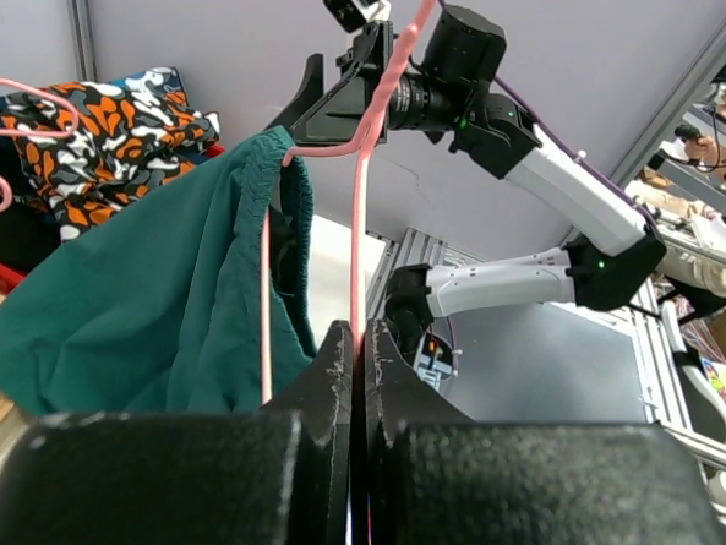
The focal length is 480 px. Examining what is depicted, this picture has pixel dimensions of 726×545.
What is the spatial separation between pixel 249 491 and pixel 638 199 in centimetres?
152.4

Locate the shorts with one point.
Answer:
(129, 305)

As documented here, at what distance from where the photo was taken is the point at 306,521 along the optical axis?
0.05m

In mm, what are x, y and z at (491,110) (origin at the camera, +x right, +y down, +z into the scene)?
(127, -160, 468)

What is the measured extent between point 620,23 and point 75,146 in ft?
2.52

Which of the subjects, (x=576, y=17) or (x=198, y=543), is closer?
(x=198, y=543)

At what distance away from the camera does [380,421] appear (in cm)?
7.3

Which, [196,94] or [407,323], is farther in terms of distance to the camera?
[196,94]

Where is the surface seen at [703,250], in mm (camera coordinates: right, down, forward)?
(919, -60, 1265)

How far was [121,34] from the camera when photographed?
91.2 cm

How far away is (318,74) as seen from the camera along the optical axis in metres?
0.48

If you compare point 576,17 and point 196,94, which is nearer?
point 576,17

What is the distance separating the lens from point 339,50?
0.82 metres

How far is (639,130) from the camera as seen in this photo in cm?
75.0

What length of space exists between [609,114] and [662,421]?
1.702 ft

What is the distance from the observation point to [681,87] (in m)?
0.69

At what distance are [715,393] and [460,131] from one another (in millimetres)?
806

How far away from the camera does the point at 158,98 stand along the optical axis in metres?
0.79
